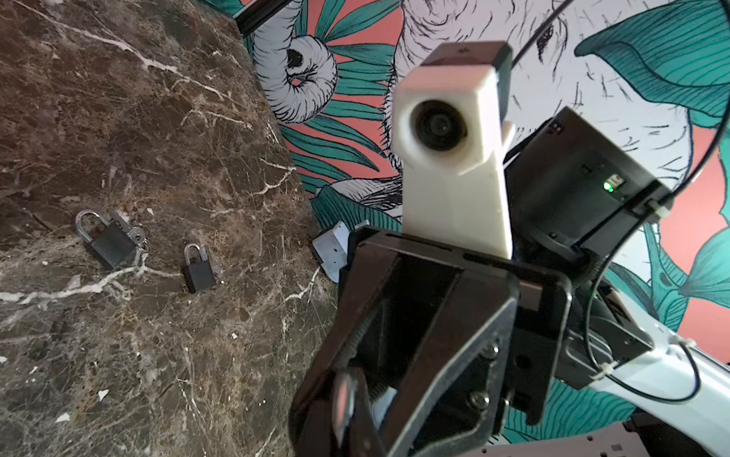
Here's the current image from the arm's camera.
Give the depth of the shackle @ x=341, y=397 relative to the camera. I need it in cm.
8.7 cm
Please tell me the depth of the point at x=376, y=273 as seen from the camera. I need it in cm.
15.2 cm
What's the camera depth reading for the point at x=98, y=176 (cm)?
31.3 cm
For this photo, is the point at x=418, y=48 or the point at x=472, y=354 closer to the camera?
The point at x=472, y=354
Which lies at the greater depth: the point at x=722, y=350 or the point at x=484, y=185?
The point at x=722, y=350
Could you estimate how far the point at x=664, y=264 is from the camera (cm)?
62.3 cm
